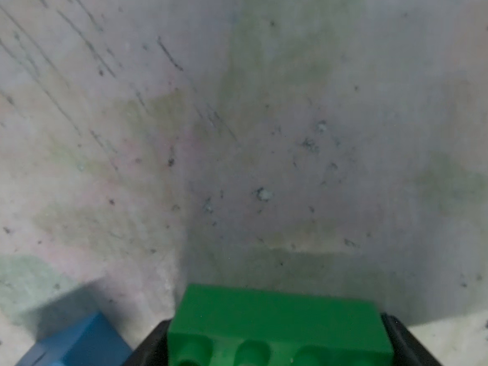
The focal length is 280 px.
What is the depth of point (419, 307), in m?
0.098
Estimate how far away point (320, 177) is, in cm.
8.7
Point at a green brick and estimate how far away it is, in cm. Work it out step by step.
Location: (263, 350)
Endpoints: (168, 347), (391, 347)
Size in the image = 391 - 168 = 223 px
True size ≈ 6.2 cm
Distance from the camera = focal length · true size / size in the image = 280 · 6.2 / 223 = 7.8 cm
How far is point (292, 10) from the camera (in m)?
0.075
